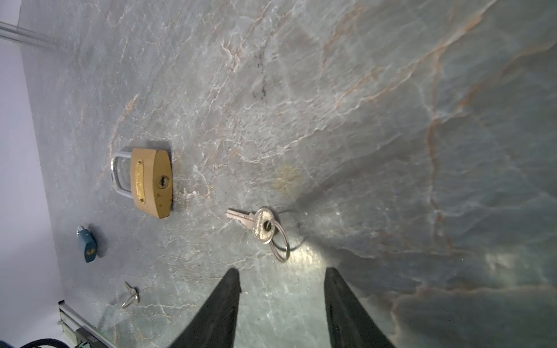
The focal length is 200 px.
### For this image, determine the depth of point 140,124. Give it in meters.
0.202 meters.

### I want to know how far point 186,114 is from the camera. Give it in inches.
6.2 inches.

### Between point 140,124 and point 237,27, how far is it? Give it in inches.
5.8 inches.

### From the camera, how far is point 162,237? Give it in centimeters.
19.8 centimeters.

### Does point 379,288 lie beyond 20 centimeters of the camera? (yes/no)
No.

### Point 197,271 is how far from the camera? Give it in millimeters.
170 millimeters.

